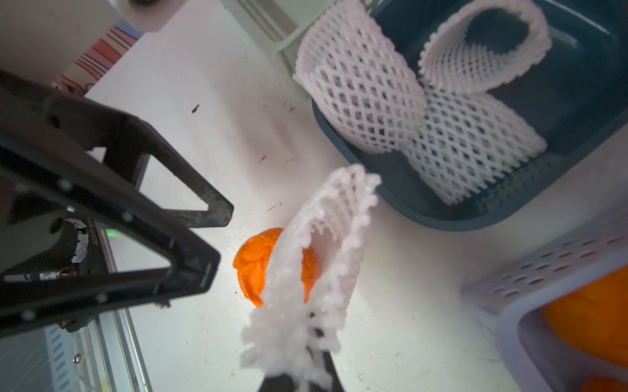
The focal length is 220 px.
(1) Which one is more in the foreground, the surface at <120, 46> or the surface at <186, 58>?
Solution: the surface at <186, 58>
(2) Which one is more in the foreground, the surface at <502, 129> or the surface at <155, 340>?
Solution: the surface at <502, 129>
(3) Which one is more in the foreground, the surface at <448, 110> or the surface at <286, 310>?
Solution: the surface at <286, 310>
